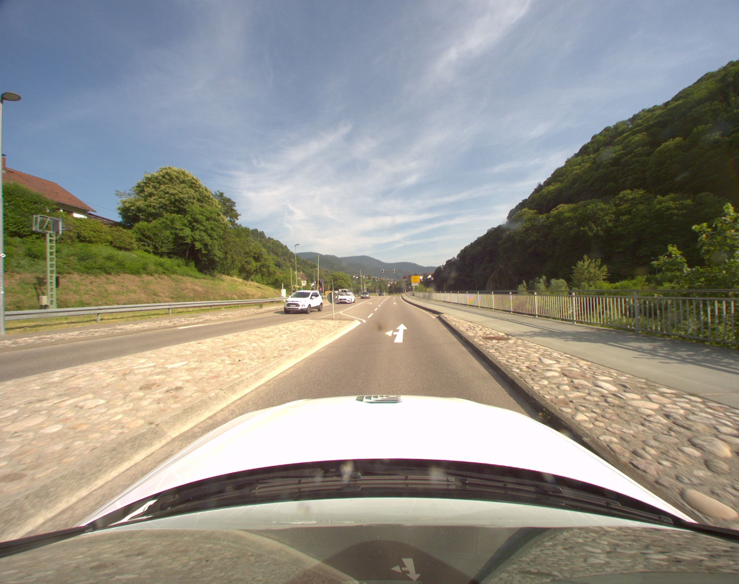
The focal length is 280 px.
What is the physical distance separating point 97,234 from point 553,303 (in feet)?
142

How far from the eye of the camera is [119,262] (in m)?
28.6

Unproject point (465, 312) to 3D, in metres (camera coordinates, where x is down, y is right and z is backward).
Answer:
(1.28, 5.29, -16.15)

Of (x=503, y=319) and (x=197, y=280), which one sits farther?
(x=197, y=280)

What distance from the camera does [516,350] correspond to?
6184 millimetres

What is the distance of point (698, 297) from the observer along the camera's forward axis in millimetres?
6104

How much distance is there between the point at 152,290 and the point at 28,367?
28668mm

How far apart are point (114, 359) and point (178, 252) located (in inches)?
1697

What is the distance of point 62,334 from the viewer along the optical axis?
9244mm

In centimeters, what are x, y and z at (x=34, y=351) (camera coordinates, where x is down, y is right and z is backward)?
(151, -858, -698)

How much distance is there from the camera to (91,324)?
1244cm

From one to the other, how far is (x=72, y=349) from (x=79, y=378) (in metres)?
4.81

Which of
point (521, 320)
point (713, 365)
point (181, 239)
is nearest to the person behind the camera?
point (713, 365)

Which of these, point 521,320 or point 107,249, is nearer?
point 521,320

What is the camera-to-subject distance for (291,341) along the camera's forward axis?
24.4ft

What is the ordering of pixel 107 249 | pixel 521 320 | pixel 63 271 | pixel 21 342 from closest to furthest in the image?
pixel 21 342, pixel 521 320, pixel 63 271, pixel 107 249

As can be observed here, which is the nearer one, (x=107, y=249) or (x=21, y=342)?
(x=21, y=342)

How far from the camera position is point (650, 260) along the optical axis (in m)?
7.27

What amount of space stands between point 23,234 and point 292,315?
2658cm

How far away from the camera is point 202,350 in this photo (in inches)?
241

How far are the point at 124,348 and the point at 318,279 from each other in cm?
6938

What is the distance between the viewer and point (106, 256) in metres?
28.3

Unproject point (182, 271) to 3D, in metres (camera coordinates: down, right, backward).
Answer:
(-2.54, -25.49, -36.63)
